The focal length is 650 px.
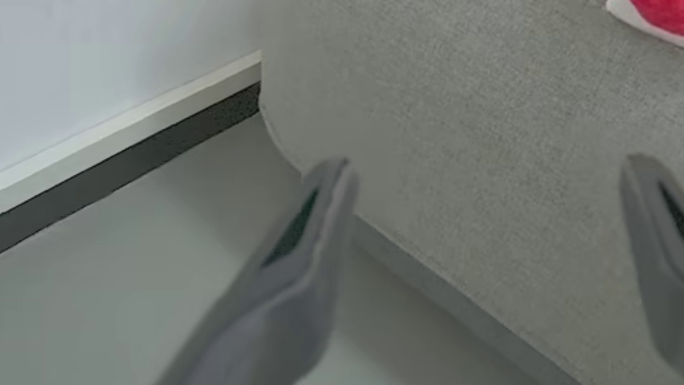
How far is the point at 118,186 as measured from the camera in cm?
60.5

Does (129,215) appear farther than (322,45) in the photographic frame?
Yes

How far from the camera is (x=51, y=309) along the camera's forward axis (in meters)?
0.529

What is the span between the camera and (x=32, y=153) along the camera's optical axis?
0.529 meters

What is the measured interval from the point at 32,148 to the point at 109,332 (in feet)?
0.483

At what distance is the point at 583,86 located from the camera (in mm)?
304

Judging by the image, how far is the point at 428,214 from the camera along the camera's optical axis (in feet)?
1.354

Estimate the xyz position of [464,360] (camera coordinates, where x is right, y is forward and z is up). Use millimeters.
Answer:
(98, 526, -134)

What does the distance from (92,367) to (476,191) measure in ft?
0.996

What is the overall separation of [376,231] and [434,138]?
0.120 metres

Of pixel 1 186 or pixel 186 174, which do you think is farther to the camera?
pixel 186 174

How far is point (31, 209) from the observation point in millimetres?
548

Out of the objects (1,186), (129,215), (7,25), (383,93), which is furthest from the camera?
(129,215)

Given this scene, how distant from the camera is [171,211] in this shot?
1.972 feet

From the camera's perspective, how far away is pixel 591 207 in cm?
32.2

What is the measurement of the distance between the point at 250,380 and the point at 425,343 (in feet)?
1.558

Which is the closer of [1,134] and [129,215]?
[1,134]

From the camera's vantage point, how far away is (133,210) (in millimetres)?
596

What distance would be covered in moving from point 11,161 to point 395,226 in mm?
284

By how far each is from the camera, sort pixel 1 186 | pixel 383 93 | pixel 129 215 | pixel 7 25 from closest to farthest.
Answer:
pixel 383 93, pixel 7 25, pixel 1 186, pixel 129 215

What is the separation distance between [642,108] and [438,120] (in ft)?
0.382

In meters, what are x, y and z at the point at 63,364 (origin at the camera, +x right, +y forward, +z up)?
(-0.188, 0.503, -0.117)

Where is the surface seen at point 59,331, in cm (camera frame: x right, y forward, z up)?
(-19.7, 51.8, -9.7)
